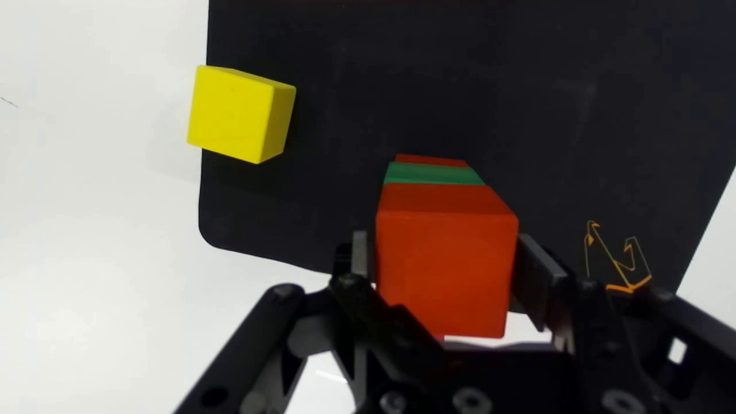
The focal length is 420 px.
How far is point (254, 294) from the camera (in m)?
0.351
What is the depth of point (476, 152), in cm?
29.6
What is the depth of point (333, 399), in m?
0.374
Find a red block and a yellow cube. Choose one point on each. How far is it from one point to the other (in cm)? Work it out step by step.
Red block: pixel (445, 225), depth ≈ 15.1 cm
Yellow cube: pixel (241, 101), depth ≈ 25.1 cm
Offset across the image ≈ 12.5 cm
Depth offset = 25.1 - 15.1 = 10.0 cm
Total distance = sqrt(offset across the image^2 + depth offset^2) = sqrt(12.5^2 + 10.0^2) = 16.0 cm
